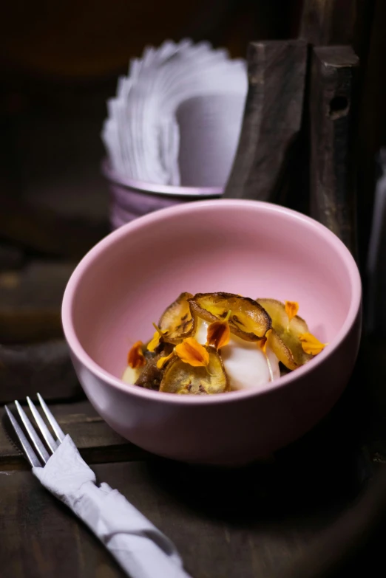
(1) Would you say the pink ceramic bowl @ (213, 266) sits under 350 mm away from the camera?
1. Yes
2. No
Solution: 2
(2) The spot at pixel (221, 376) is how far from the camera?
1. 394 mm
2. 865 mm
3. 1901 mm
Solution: 1
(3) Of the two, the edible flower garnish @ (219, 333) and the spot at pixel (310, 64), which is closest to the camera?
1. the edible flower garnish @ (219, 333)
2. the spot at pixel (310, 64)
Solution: 1
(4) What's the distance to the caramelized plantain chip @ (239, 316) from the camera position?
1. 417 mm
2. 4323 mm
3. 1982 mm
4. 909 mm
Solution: 1
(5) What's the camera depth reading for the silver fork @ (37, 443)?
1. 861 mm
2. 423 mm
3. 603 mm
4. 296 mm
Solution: 2
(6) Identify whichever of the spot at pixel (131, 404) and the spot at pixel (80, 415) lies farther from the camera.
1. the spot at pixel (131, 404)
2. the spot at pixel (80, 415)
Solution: 2
